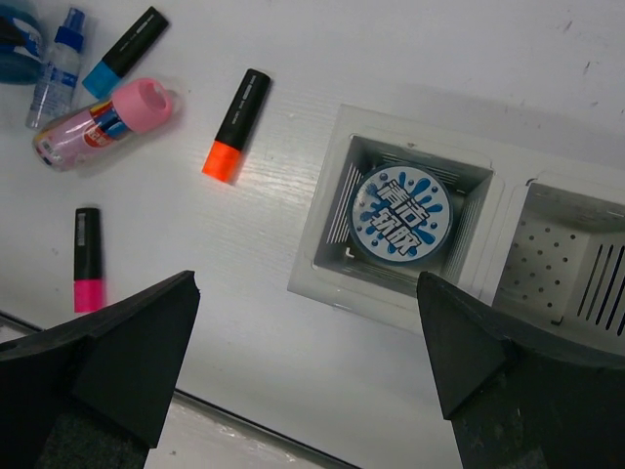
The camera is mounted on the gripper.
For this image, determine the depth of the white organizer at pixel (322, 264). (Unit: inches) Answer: 8.6 inches
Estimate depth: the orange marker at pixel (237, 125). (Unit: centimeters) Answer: 34.2 centimeters
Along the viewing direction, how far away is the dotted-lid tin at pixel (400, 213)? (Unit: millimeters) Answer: 231 millimeters
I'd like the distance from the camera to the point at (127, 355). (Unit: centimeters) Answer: 9.6 centimeters
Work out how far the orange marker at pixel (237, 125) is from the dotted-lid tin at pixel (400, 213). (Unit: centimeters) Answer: 18.5 centimeters
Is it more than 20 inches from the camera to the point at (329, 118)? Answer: nope
